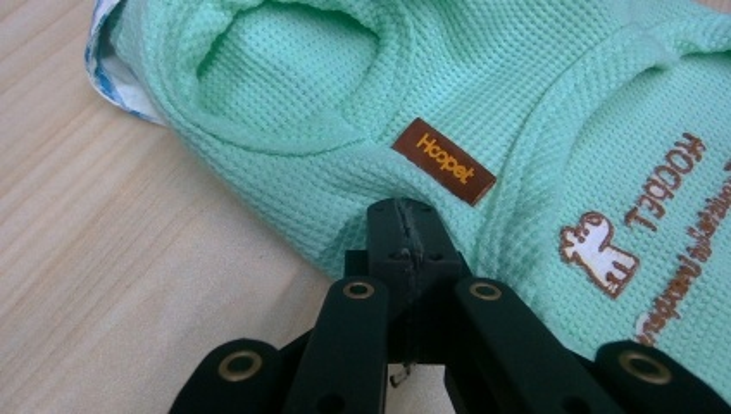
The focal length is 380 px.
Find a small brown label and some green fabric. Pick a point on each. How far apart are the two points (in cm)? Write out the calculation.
Small brown label: at (423, 144), depth ~ 10.0 cm
Green fabric: at (568, 87), depth ~ 12.0 cm
Difference in the image plane ~ 5.4 cm
Depth difference = 12.0 - 10.0 = 2.0 cm
Straight-line distance = sqrt(difference in the image plane**2 + depth difference**2) = sqrt(5.4**2 + 2.0**2) = 5.8 cm
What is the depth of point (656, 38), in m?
0.115
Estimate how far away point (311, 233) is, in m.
0.091
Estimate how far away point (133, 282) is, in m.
0.108
